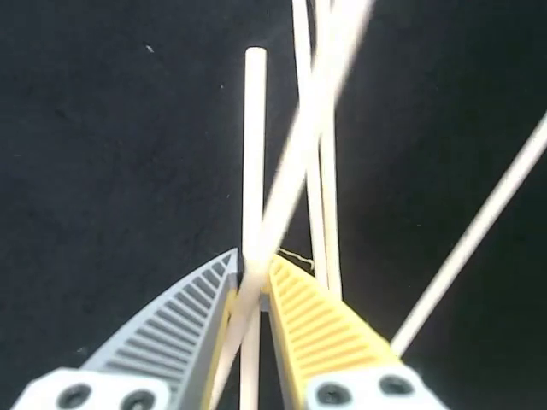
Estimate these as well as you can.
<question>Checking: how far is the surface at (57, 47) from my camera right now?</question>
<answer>15.9 cm.</answer>
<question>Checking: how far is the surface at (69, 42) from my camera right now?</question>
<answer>15.8 cm.</answer>
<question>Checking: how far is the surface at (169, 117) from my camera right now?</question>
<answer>16.6 cm.</answer>
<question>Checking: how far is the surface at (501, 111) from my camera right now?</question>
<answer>17.3 cm.</answer>
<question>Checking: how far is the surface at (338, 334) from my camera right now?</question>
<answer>9.3 cm.</answer>
